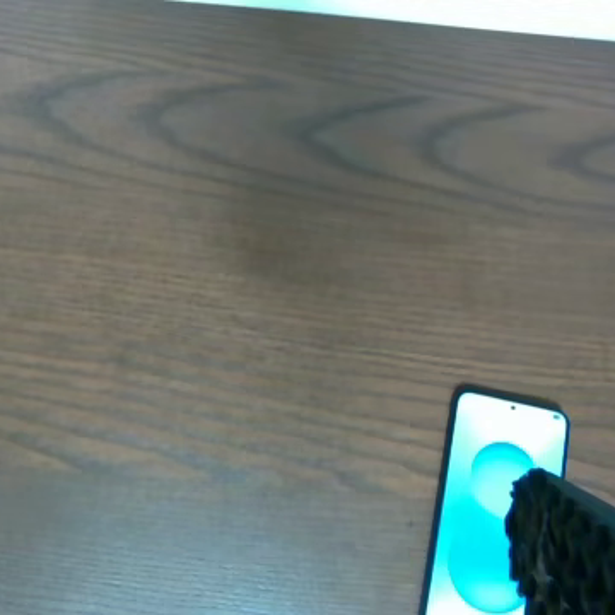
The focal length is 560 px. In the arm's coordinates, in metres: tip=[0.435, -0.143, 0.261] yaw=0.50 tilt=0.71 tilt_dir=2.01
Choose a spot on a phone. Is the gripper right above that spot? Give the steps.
Phone: at (506, 426)
Where the gripper would land: (226, 464)
Offset right in the picture ≈ 0.179 m
Offset up in the picture ≈ 0.025 m
Picture right, in the arm's axes = (cos(yaw), sin(yaw)) = (cos(0.50), sin(0.50)) = (0.878, 0.479)
Picture up, in the arm's axes = (-sin(yaw), cos(yaw)) = (-0.479, 0.878)
Move = offset right × picture right + offset up × picture up = 0.179 × (0.878, 0.479) + 0.025 × (-0.479, 0.878) = (0.145, 0.108) m
New position = tip + move = (0.435, -0.143) + (0.145, 0.108) = (0.580, -0.035) m
Length of the move = √(0.145² + 0.108²) = 0.181 m
Lined up (within 0.02 m)? 0.181 ≥ 0.02, so no
